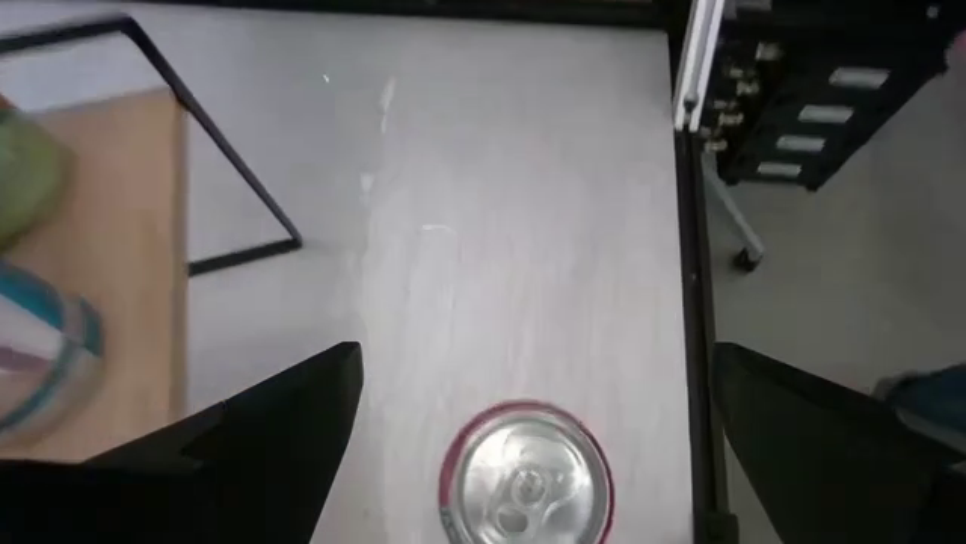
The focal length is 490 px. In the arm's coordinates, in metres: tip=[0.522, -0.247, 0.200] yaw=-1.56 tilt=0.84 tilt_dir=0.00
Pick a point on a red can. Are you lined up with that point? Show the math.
Red can: pixel (527, 485)
Going straight down, the gripper lands at: (514, 431)
Gap right in the picture ≈ 0.005 m
Gap up in the picture ≈ -0.018 m
Picture right, in the arm's axes = (cos(yaw), sin(yaw)) = (cos(-1.56), sin(-1.56)) = (0.011, -1.000)
Picture up, in the arm's axes = (-sin(yaw), cos(yaw)) = (1.000, 0.011)
Move = gap right × picture right + gap up × picture up = 0.005 × (0.011, -1.000) + (-0.018) × (1.000, 0.011) = (-0.018, -0.005) m
Target = tip + move = (0.522, -0.247) + (-0.018, -0.005) = (0.504, -0.252) m
Length of the move = √((-0.018)² + (-0.005)²) = 0.019 m
Lined up (within 0.02 m)? 0.019 < 0.02, so yes
